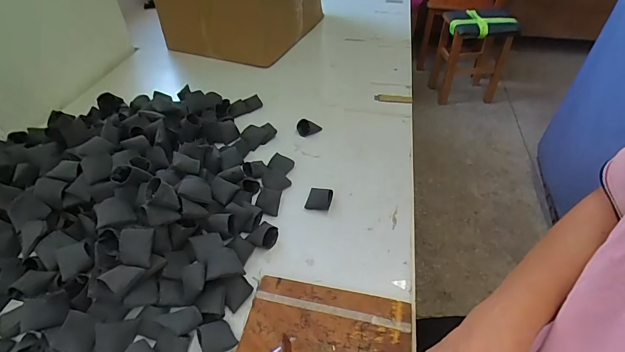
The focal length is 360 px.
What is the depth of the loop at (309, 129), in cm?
65.9
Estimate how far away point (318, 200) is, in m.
0.527
